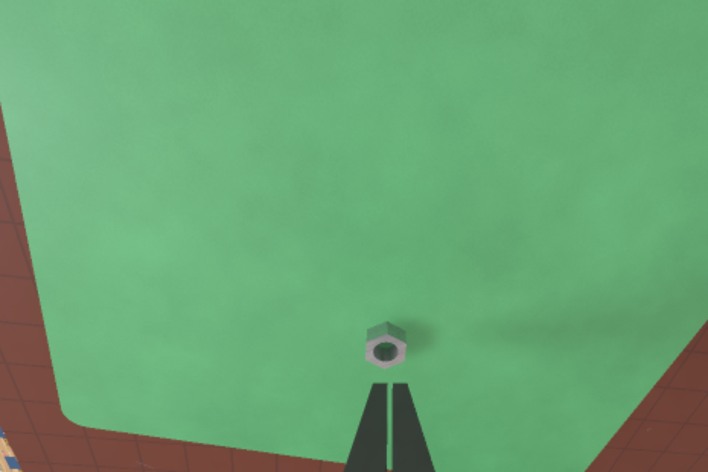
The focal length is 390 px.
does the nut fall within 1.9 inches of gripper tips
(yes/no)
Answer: yes
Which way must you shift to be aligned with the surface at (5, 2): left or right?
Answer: left
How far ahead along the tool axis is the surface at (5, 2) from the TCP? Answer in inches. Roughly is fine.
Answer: 1
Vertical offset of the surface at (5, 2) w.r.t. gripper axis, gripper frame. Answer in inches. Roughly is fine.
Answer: up by 6
